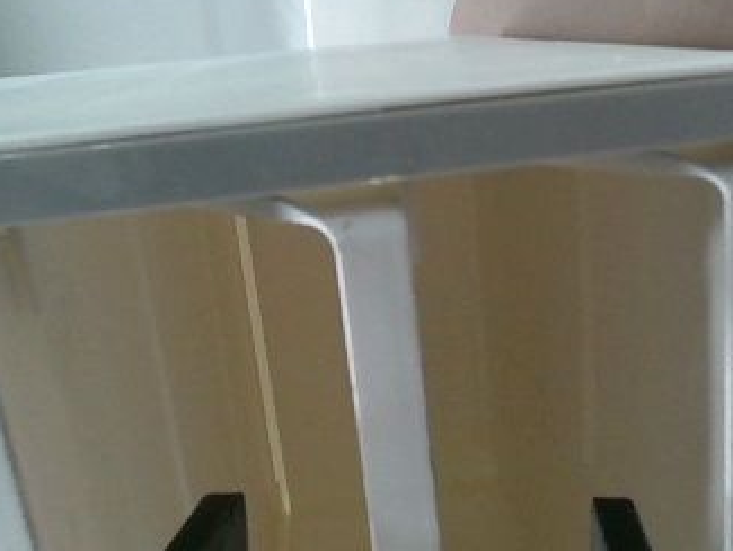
Prompt: I want the one farther from the camera, the point at 147,77 or the point at 704,335. Tell me briefly.
Response: The point at 147,77, I'd say.

Prompt: From the point at 698,66, how far is the point at 253,195? Answer in metres. Tell me briefly.
Response: Estimated: 0.073 m.

Prompt: Any idea how far the point at 657,143 is from the point at 695,84? Answer in metres. Tell me briefly.
Response: Around 0.011 m, point to point.

Prompt: Any idea how far the point at 147,77 is from the point at 630,547? Answer in metres. Tell me briefly.
Response: My estimate is 0.219 m.

Prompt: Give me the depth of the point at 698,66. Answer in metres. Tell me briefly.
Response: 0.134 m, roughly.

Prompt: For this image, is the point at 695,84 less than 0.06 m away from the camera? True or false?
Response: False

Prompt: how about the point at 657,143, is it farther than 0.3 m from the camera
True or false?
Response: False

